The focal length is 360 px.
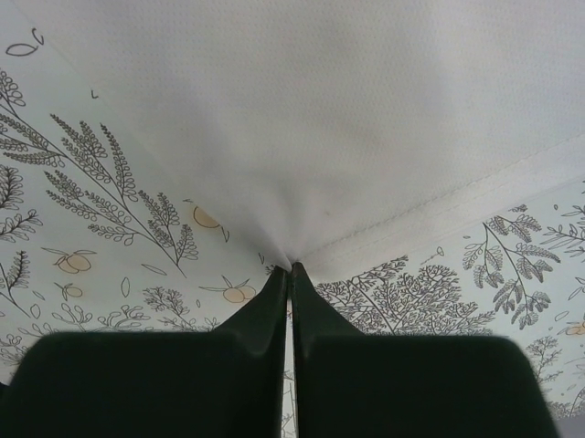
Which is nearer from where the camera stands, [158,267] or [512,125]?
[512,125]

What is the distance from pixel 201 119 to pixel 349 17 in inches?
1.98

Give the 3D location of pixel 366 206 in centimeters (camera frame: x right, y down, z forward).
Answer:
(2.7, -0.6, 13.3)

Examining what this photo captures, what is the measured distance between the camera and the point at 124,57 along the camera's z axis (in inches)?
3.75

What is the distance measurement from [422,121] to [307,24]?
4.6 centimetres

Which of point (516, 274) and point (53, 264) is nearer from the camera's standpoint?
point (53, 264)

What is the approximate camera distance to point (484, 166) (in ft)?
0.411

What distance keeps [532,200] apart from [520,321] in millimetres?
90

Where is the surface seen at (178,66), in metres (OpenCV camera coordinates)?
(-0.031, -0.043, 0.098)

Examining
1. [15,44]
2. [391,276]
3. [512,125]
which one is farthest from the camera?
[391,276]

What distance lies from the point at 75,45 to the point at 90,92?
0.50 inches

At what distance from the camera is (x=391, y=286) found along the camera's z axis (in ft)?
0.546

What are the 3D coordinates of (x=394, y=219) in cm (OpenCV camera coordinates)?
(3.9, -0.1, 13.8)

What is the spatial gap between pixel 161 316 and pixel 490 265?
0.155 meters

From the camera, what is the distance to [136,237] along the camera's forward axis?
0.138 meters

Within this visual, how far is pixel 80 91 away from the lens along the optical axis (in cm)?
10.1

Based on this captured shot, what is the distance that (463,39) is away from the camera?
9.8cm

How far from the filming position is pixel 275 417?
6.5 cm

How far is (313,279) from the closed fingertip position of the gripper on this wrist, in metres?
0.015

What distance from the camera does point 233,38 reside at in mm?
94

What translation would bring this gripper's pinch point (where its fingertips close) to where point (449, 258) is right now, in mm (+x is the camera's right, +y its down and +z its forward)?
(70, -4, 7)

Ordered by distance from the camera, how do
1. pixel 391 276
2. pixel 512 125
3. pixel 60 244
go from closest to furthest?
pixel 512 125 < pixel 60 244 < pixel 391 276

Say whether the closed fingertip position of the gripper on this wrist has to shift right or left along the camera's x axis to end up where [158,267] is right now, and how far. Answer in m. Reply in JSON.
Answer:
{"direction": "left", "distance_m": 0.055}

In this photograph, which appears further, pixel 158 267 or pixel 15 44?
pixel 158 267

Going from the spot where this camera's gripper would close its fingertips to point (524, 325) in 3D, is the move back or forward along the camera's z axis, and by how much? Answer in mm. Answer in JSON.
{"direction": "forward", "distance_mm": 47}

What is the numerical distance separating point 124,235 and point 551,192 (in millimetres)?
164

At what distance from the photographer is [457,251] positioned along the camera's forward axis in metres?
0.153
